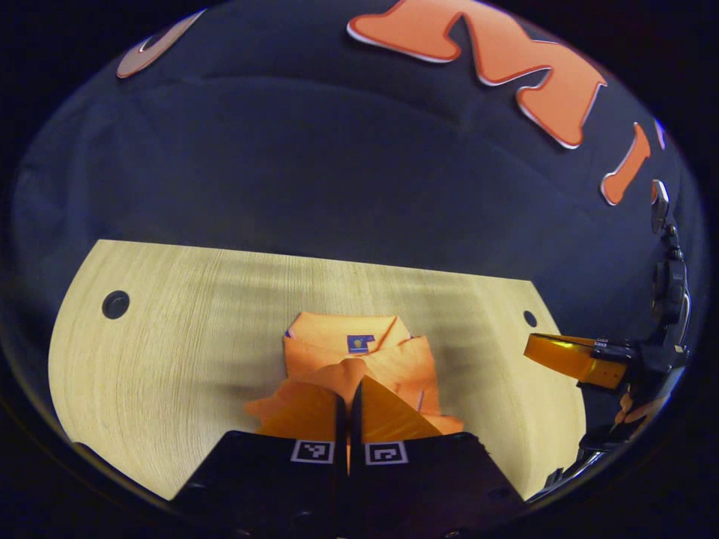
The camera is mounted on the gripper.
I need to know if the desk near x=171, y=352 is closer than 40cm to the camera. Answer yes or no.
Yes
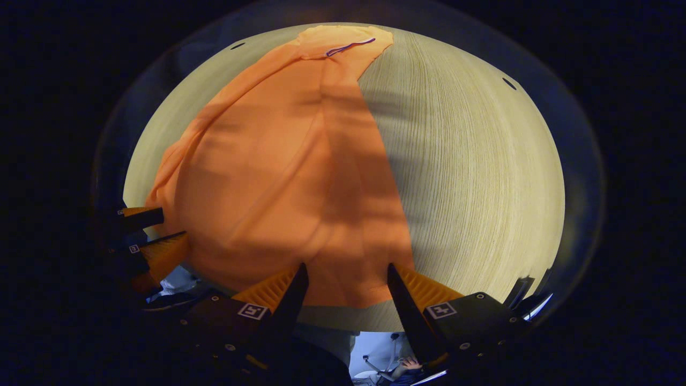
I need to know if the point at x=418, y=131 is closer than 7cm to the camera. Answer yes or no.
No
